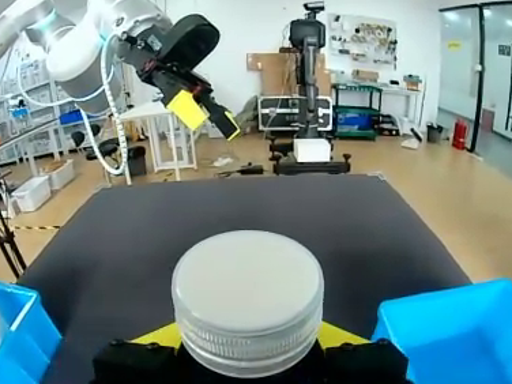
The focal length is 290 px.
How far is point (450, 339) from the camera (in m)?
0.242
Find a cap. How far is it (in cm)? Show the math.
Pixel: (248, 289)
Edges: (173, 305), (322, 305)
Apparent size = 322 - 173 = 149 px
True size ≈ 3.9 cm
Depth = focal length * true size / apparent size = 290 * 3.9 / 149 = 7.6 cm
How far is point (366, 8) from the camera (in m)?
3.372
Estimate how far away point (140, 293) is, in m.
0.333
